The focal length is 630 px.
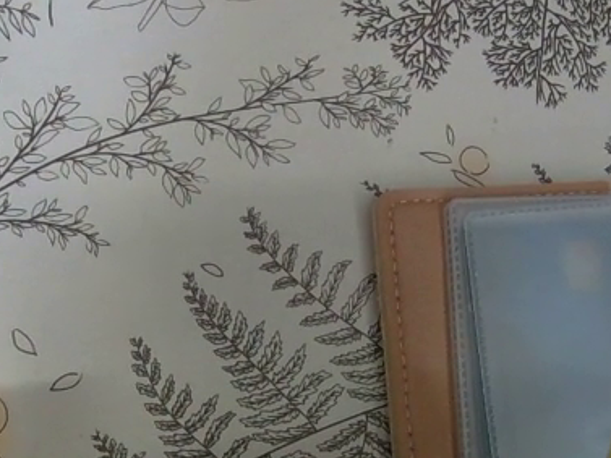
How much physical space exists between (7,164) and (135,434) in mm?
65

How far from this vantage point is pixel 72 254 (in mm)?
136

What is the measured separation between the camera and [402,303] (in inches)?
5.78

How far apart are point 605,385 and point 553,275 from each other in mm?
29

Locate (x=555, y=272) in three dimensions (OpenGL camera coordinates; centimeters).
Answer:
(6.0, -1.0, -15.4)

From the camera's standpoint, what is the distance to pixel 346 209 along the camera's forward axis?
148 mm

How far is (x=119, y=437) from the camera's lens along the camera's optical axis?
133 mm

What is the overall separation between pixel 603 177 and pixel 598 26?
1.58 inches

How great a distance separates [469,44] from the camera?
0.16 m

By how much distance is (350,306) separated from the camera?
145 mm

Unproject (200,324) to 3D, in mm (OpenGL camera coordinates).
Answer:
(-23, -21, -139)

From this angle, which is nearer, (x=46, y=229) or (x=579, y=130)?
(x=46, y=229)

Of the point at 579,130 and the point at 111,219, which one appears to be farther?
the point at 579,130

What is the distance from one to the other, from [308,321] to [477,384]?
0.138 ft

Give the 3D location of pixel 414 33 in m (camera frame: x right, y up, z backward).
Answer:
(0.027, 0.049, -0.157)

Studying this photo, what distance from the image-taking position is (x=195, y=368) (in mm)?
138

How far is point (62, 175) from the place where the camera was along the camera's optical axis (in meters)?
0.14

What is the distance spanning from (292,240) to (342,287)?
0.02 metres

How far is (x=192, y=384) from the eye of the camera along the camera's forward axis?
137 millimetres

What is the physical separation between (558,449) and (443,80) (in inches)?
3.61
